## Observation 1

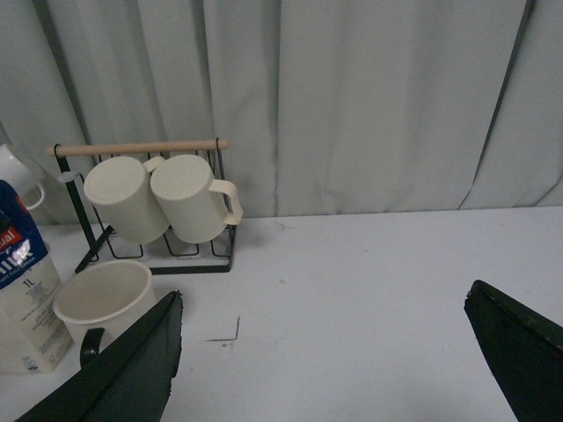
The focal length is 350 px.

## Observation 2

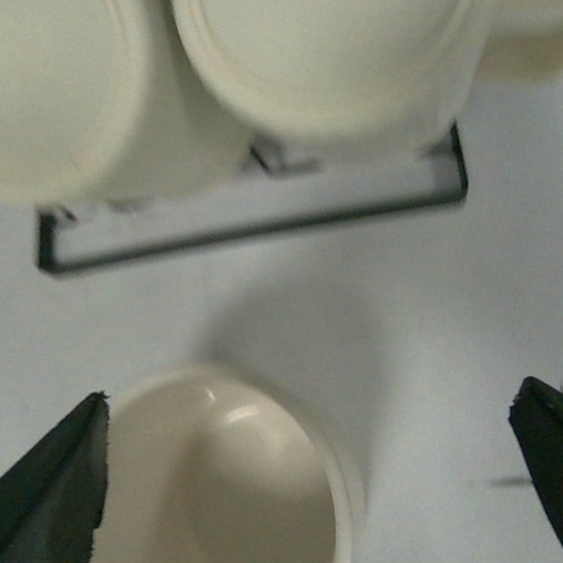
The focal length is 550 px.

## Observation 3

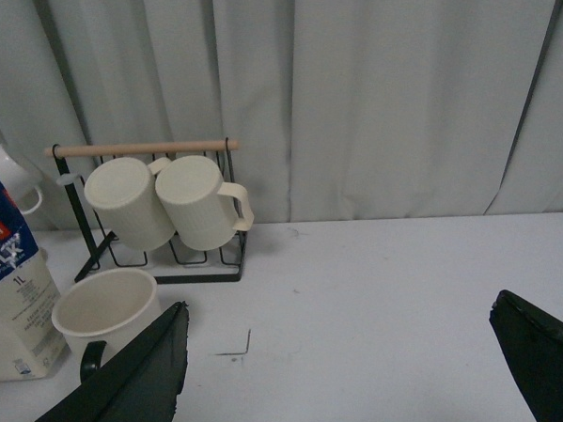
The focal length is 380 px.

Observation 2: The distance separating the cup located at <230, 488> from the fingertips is 16 centimetres.
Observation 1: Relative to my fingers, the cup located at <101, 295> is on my left.
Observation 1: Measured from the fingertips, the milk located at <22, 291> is 35 centimetres away.
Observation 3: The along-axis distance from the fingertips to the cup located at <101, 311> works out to 22 centimetres.
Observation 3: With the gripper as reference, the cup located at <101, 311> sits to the left.
